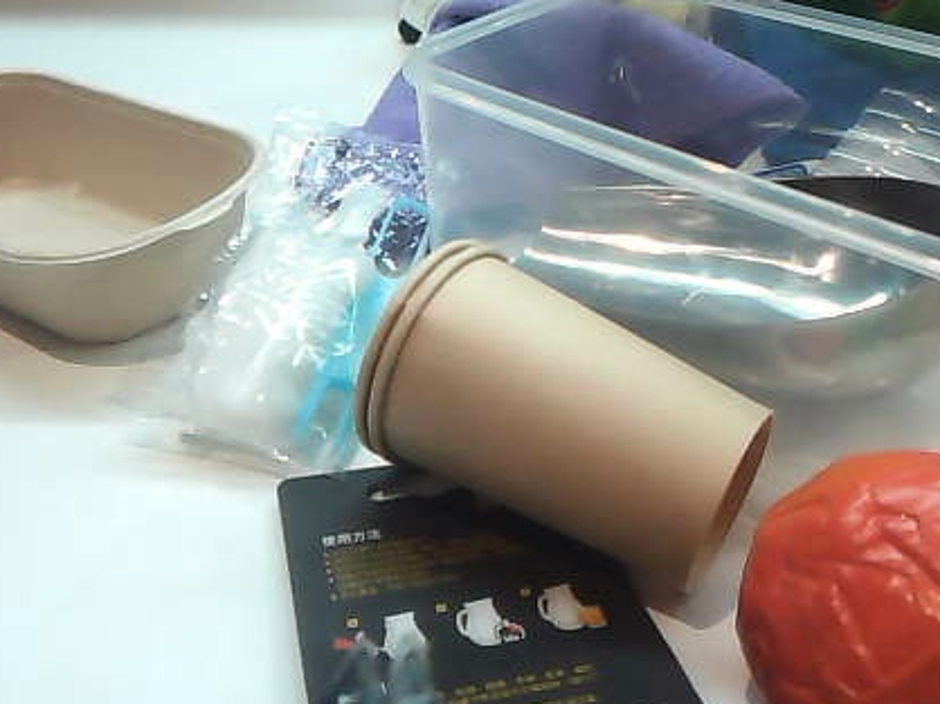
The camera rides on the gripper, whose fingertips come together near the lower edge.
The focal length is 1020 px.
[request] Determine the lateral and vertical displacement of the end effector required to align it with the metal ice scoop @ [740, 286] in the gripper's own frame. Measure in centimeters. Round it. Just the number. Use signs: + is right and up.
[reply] [+8, -6]
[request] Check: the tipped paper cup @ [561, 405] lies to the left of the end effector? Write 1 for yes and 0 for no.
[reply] 0
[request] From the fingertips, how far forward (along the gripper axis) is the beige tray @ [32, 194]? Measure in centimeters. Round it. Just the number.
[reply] 36
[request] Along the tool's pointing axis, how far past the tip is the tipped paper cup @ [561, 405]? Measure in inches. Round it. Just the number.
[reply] 6
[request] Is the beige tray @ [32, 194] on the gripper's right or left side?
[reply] left
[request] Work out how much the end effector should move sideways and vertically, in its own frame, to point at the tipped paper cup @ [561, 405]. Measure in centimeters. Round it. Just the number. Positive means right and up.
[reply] [+3, -8]
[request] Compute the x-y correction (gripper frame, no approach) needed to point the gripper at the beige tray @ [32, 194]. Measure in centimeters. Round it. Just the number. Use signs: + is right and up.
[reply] [-20, -11]
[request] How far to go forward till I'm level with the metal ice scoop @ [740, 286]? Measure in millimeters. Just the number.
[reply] 181
